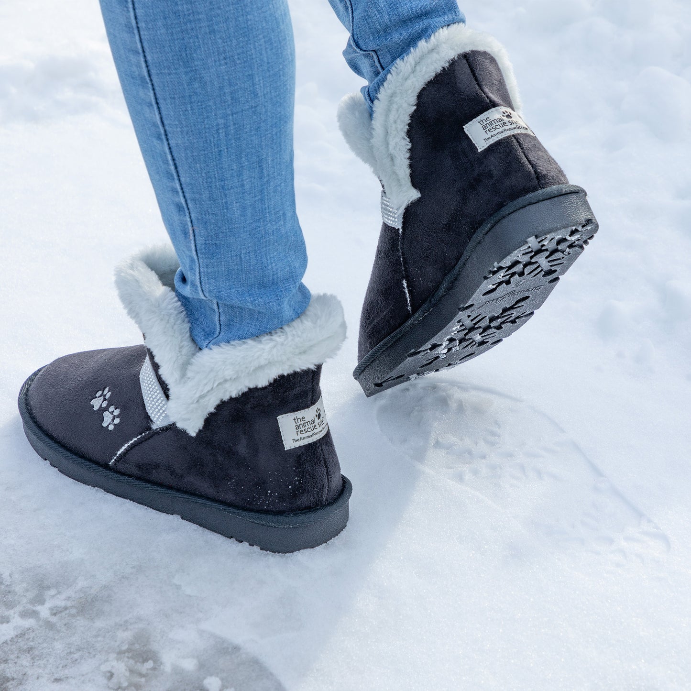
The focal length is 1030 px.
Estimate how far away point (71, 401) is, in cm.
86.1
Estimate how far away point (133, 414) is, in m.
0.826
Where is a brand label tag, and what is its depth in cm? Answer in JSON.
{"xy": [495, 126], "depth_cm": 80.6}
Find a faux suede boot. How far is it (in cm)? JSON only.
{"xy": [457, 209], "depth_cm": 81.7}
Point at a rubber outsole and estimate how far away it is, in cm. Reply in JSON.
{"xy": [195, 505], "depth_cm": 81.6}
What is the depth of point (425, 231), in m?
0.848
